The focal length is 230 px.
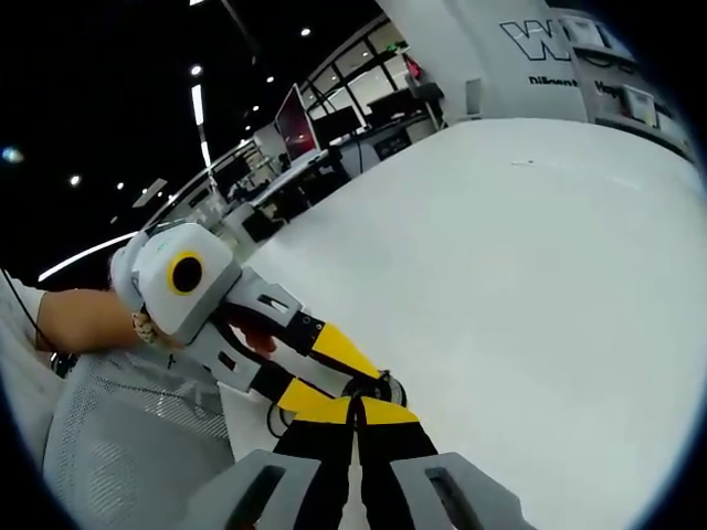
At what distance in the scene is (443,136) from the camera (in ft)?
2.126

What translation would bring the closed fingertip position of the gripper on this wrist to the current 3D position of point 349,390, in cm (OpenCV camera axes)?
(-0.8, 1.0, 1.7)

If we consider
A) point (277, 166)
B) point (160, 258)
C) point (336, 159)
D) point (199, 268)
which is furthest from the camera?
point (277, 166)

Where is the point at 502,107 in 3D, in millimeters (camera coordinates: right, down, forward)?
(1081, -1289, 1105)

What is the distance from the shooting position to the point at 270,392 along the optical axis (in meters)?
0.124

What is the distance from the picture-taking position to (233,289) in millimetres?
155

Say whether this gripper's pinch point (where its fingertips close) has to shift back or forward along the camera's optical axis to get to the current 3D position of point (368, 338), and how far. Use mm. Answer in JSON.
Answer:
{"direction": "forward", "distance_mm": 69}

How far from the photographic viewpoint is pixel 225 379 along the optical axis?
0.125m

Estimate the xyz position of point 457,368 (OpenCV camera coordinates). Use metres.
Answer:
(0.068, 0.058, 0.139)

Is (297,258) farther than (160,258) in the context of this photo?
Yes

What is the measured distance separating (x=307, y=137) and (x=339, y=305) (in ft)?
1.831

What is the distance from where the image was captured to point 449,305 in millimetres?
180

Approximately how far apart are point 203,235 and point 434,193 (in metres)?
0.330

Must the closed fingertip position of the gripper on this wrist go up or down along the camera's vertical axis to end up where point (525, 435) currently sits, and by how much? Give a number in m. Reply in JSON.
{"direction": "down", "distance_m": 0.025}

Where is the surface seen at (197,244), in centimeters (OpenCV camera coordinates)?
(-9.4, -2.2, 11.4)

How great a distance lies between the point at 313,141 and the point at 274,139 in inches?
171.37

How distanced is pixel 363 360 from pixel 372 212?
29.6 cm

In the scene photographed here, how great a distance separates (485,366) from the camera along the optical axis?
0.129m

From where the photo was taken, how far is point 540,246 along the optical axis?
17.0 centimetres

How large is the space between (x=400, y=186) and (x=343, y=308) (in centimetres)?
30.3

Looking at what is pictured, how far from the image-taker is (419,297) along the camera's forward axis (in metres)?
0.201

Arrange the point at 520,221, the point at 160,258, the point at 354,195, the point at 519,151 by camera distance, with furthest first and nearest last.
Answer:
the point at 354,195 → the point at 519,151 → the point at 520,221 → the point at 160,258

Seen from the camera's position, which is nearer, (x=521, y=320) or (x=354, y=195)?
(x=521, y=320)

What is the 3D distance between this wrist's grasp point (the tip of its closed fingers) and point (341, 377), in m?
0.055

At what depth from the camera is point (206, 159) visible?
321.4 centimetres

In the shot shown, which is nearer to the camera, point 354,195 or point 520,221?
point 520,221

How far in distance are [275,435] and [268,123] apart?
5.077 meters
